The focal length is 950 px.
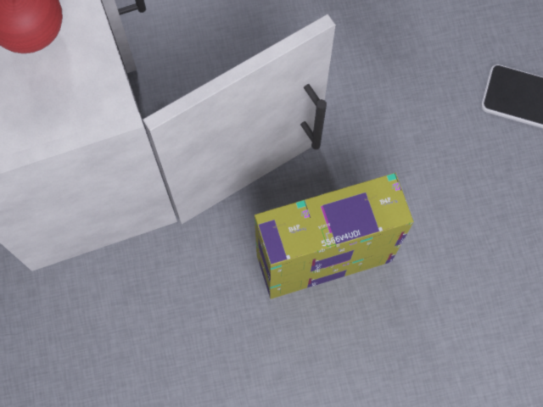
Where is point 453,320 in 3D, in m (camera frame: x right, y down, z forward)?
(0.230, 0.147, 1.197)

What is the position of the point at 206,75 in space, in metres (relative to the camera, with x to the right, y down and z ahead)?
(-0.088, -0.175, 1.291)

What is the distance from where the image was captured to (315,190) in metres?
1.245

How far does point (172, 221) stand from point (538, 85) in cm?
52.4

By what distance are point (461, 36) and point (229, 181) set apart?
15.53 inches

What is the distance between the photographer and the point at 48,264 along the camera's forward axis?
3.971ft

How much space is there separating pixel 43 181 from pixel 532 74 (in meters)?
0.690

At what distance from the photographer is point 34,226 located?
3.475 feet

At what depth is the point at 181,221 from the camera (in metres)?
1.217

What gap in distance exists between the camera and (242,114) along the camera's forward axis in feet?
3.297

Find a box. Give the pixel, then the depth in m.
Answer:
[332,235], 1.023 m

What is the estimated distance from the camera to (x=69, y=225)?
3.602 feet

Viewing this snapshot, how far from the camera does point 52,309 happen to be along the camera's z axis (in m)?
1.200

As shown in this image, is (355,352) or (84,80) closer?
(84,80)

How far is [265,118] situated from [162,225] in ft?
0.809

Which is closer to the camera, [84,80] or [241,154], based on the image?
[84,80]

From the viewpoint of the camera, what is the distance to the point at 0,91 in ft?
2.992

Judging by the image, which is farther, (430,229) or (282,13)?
(282,13)
